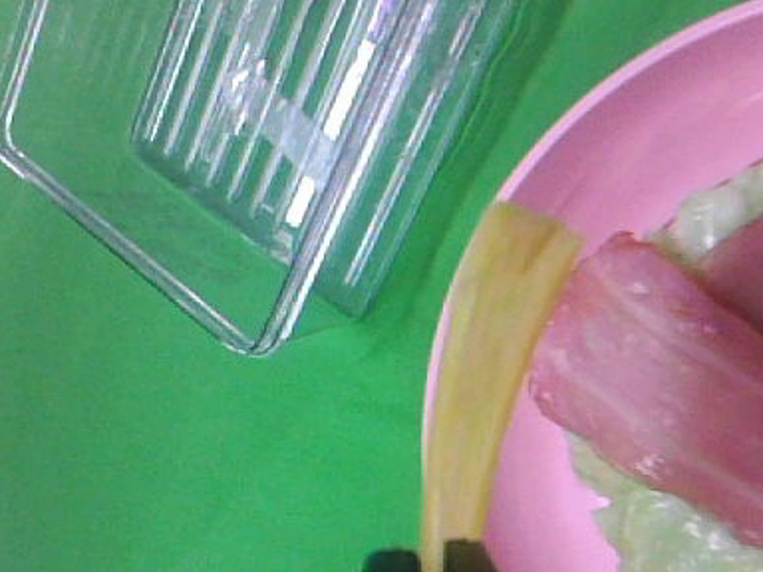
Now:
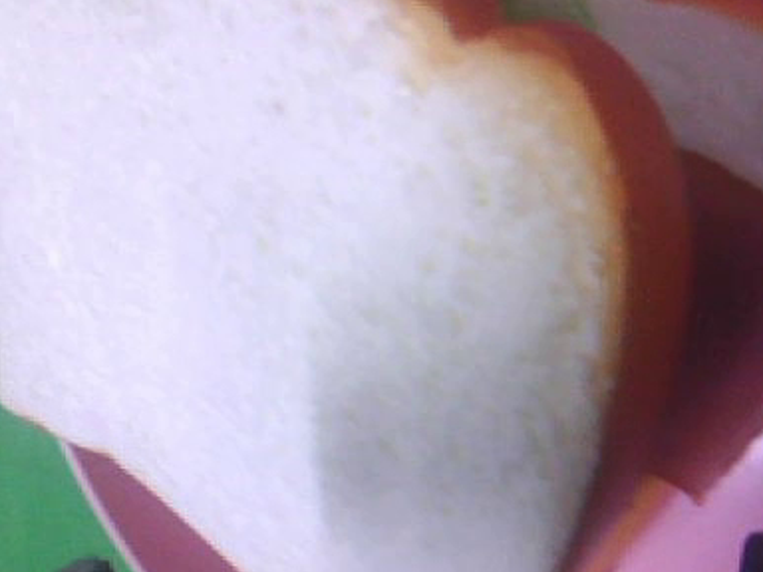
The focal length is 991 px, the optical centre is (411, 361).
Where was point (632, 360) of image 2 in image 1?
out of view
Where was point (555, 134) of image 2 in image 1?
out of view
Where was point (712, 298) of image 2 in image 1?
out of view
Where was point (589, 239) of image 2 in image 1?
out of view
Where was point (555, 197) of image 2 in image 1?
out of view
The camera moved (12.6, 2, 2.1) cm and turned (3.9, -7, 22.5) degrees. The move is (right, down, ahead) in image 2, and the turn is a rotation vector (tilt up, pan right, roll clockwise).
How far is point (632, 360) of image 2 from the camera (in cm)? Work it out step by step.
In image 1: out of view, so can't triangulate
Depth by eye ~ 11.3 cm
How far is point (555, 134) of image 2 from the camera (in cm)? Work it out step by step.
In image 1: out of view, so can't triangulate
Depth by eye ~ 10.6 cm
